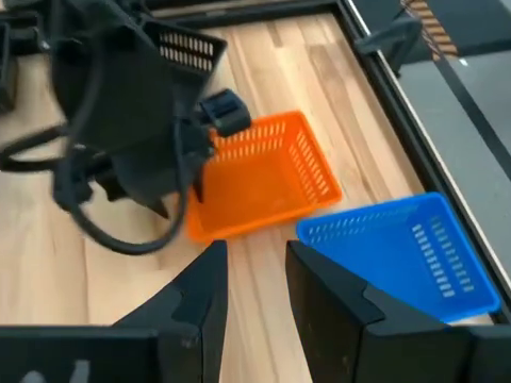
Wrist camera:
The depth of the orange basket at column 269, row 182 is 0.405 m.
Taken left-right from the claw, the orange basket at column 269, row 182 is located 0.036 m to the right.
